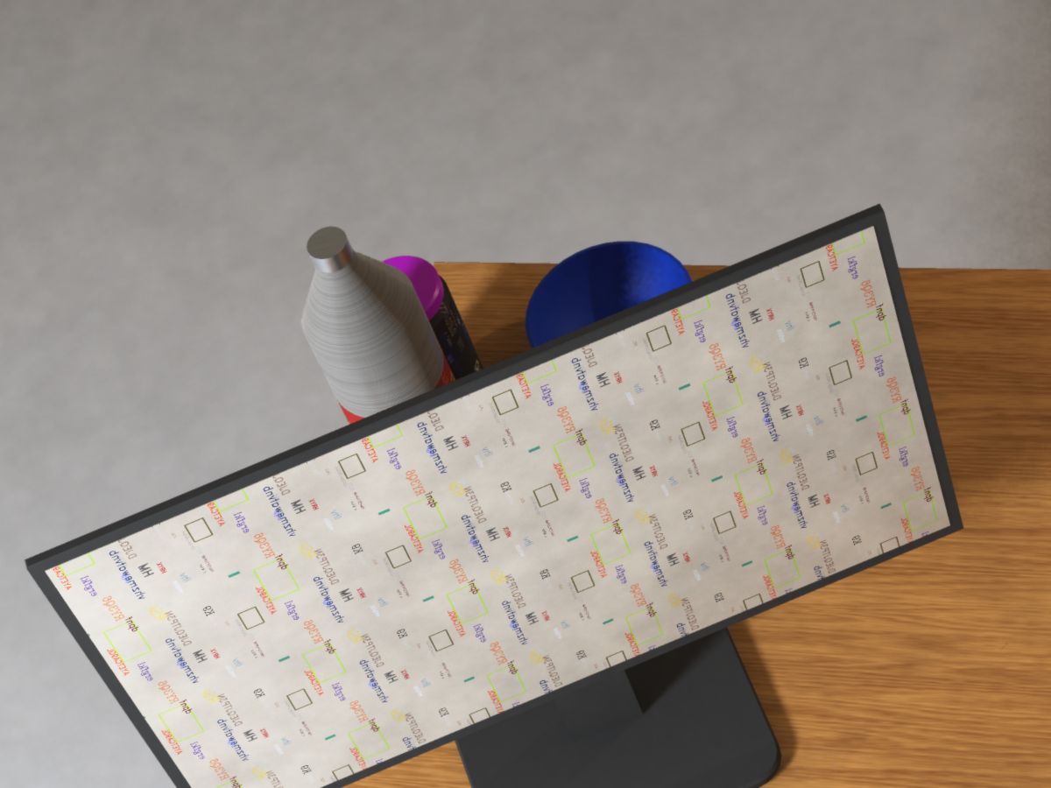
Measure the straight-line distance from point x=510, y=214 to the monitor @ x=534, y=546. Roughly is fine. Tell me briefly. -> Roughly 1.4 m.
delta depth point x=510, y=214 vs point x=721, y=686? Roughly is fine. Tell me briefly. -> 1.2 m more distance.
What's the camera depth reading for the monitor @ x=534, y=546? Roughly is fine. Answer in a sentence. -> I'd say 2.1 m.
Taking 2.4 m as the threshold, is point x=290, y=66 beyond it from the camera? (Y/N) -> Y.
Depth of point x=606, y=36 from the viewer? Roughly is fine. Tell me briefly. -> Close to 3.6 m.
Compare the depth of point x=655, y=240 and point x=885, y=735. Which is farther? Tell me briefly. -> Point x=655, y=240, by depth.
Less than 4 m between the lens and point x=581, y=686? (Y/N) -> Y.
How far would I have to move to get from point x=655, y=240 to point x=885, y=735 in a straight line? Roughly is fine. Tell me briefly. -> approx 1.2 m
